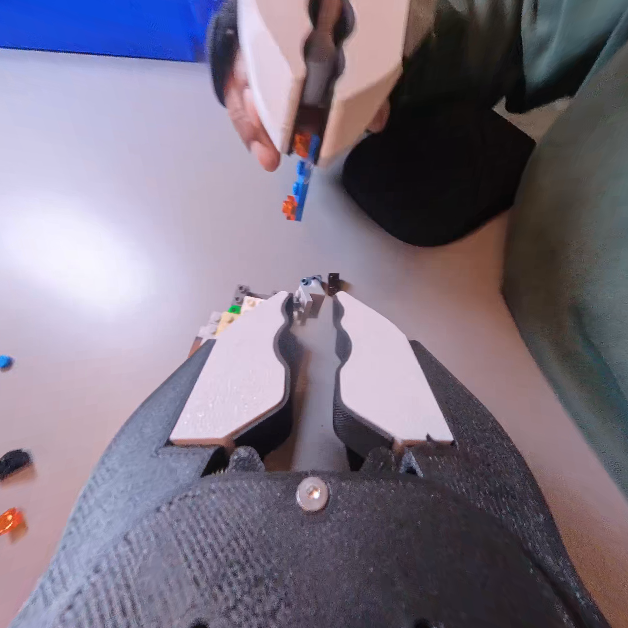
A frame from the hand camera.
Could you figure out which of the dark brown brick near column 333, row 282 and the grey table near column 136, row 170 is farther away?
The grey table
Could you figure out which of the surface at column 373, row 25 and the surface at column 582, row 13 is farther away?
The surface at column 582, row 13
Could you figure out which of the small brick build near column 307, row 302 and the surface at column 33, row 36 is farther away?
The surface at column 33, row 36
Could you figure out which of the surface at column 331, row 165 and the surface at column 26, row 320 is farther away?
The surface at column 331, row 165
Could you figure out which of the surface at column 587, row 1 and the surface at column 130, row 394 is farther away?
The surface at column 587, row 1
